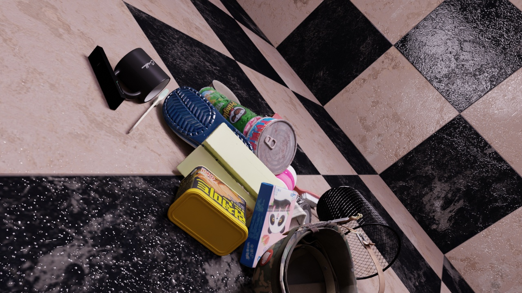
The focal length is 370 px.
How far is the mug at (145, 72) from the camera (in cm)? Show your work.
Opposite edges: (121, 58), (156, 95)
Physical span parallel to the image plane ~ 10.7 cm
Span in the image = sqrt((156 - 121)**2 + (95 - 58)**2) = 51 px
Distance = focal length * physical span / span in the image = 370 * 10.7 / 51 = 77.6 cm
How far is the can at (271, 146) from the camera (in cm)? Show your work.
Opposite edges: (257, 120), (292, 161)
Physical span parallel to the image plane ~ 12.5 cm
Span in the image = sqrt((292 - 257)**2 + (161 - 120)**2) = 54 px
Distance = focal length * physical span / span in the image = 370 * 12.5 / 54 = 85.6 cm
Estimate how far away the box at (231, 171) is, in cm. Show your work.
Opposite edges: (196, 148), (254, 207)
Physical span parallel to the image plane ~ 16.3 cm
Span in the image = sqrt((254 - 196)**2 + (207 - 148)**2) = 83 px
Distance = focal length * physical span / span in the image = 370 * 16.3 / 83 = 72.7 cm
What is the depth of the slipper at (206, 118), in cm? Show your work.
Opposite edges: (184, 86), (251, 150)
Physical span parallel to the image plane ~ 20.5 cm
Span in the image = sqrt((251 - 184)**2 + (150 - 86)**2) = 93 px
Distance = focal length * physical span / span in the image = 370 * 20.5 / 93 = 81.6 cm
